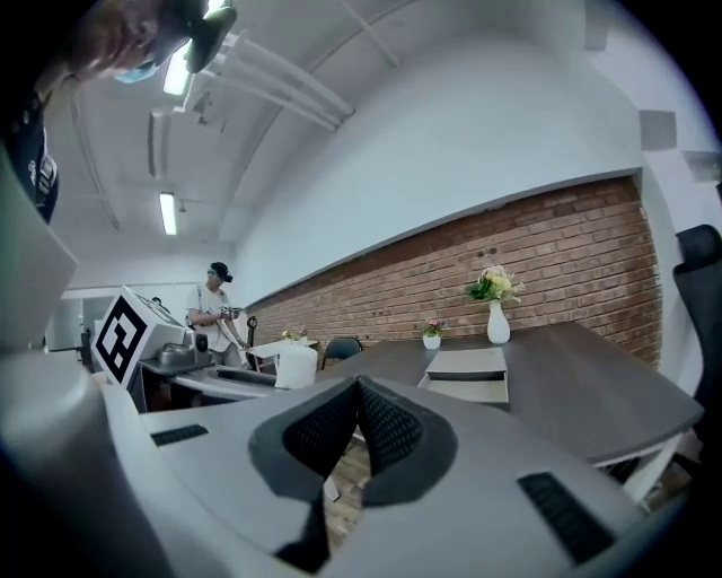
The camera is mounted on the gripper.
Query: Is there a flat grey box in this image?
Result: yes
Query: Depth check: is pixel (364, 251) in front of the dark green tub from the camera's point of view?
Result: can't see any dark green tub
